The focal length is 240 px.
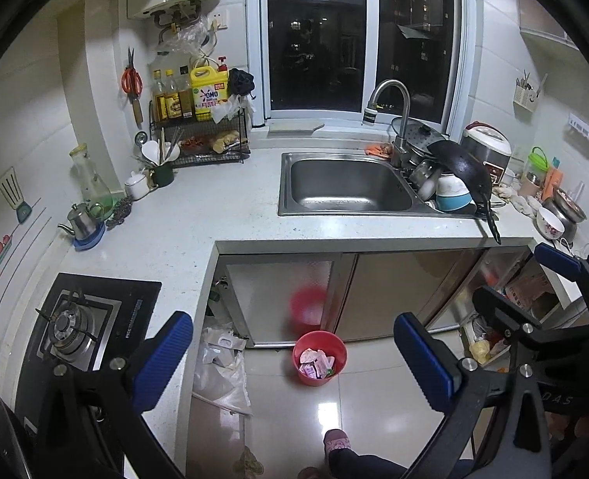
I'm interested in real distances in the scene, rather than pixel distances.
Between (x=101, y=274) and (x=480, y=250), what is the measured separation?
1.115 meters

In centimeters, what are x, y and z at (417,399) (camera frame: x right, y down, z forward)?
(59.7, 76.9, 83.8)

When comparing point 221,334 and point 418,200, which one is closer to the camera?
point 418,200

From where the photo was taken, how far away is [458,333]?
108.5cm

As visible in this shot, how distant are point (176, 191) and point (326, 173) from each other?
0.558 meters

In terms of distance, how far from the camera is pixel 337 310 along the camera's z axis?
810 mm

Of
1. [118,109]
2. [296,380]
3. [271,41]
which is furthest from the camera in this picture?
[296,380]

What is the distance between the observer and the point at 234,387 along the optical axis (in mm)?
796

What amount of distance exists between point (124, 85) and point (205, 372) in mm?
1007

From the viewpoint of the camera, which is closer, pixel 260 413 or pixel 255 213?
pixel 255 213

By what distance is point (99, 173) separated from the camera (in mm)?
593

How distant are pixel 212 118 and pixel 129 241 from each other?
1.594 feet

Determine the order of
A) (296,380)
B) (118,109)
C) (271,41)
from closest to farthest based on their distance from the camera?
(118,109) → (271,41) → (296,380)

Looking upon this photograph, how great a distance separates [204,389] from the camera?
65.7 cm

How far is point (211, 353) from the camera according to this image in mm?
733

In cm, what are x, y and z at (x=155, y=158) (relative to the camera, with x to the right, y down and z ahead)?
(-49.3, -29.0, 70.3)

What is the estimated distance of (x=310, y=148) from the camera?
36.43 inches

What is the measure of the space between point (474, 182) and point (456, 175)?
6.7 cm

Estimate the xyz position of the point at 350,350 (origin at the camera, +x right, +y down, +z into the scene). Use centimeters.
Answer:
(27.9, 54.7, 105.7)

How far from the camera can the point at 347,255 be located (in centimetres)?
60.4

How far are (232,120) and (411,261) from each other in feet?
2.640

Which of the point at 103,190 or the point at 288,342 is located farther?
the point at 288,342

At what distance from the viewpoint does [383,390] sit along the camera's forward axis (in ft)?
2.936
